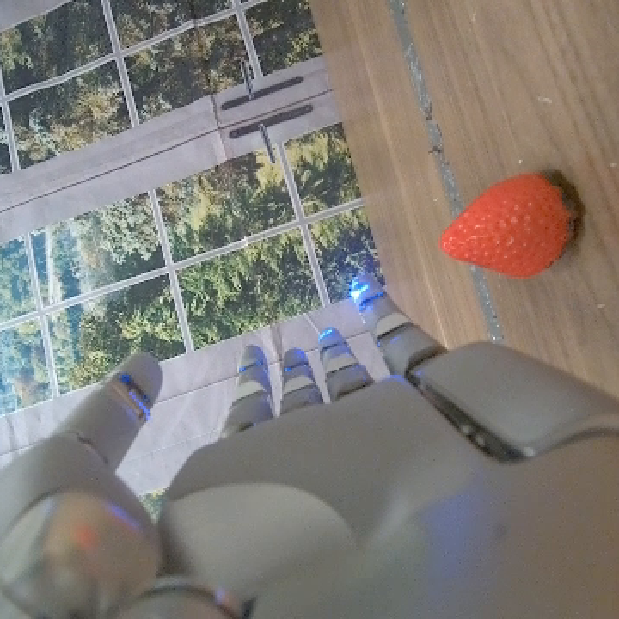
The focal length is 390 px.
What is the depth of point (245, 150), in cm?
55.4
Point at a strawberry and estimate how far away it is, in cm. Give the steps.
Position in the image: (509, 224)
Opposite edges: (483, 193), (553, 263)
Span in pixels = √((553 - 483)² + (263 - 193)²) = 99 px
True span ≈ 3.9 cm
Depth = focal length · true span / span in pixels = 390 · 3.9 / 99 = 15.4 cm
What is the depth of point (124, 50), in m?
0.594
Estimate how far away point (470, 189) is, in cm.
23.8
